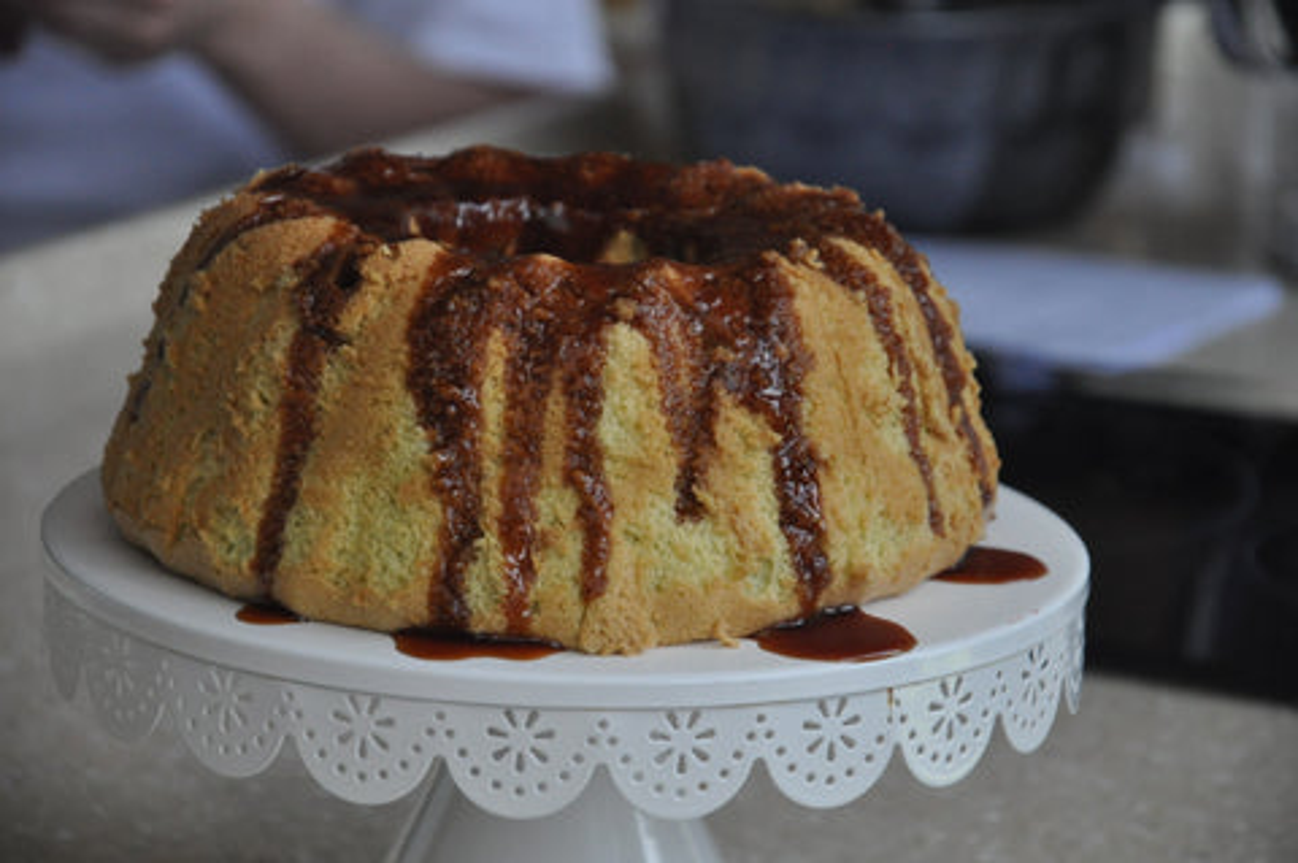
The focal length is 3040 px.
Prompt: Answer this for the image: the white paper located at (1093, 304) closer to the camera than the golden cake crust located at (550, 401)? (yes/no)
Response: No

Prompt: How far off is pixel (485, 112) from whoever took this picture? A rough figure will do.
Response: 175 centimetres

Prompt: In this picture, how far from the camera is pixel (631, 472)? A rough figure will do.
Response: 78 centimetres

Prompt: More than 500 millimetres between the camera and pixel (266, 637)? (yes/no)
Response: Yes

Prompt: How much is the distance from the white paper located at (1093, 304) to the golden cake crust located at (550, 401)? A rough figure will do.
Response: 91 centimetres

